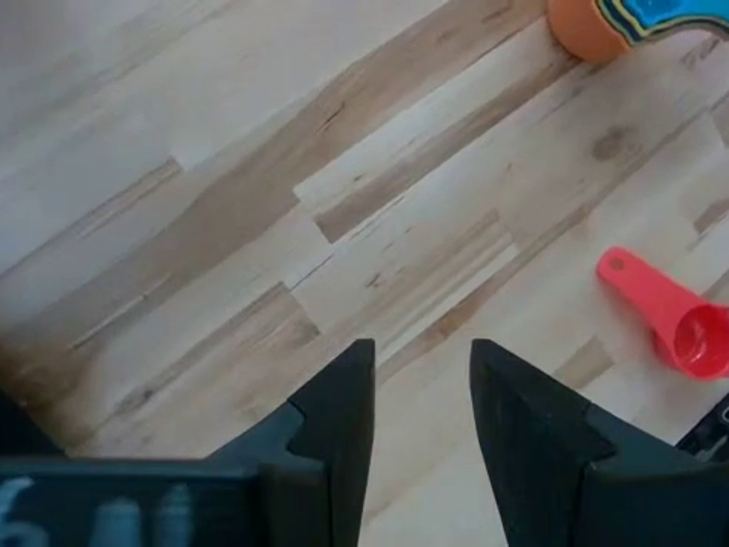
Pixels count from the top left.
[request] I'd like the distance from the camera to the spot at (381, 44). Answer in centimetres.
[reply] roughly 32.8 centimetres
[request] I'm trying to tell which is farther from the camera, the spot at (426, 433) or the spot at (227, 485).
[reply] the spot at (426, 433)
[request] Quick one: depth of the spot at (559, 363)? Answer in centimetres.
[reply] roughly 38.0 centimetres
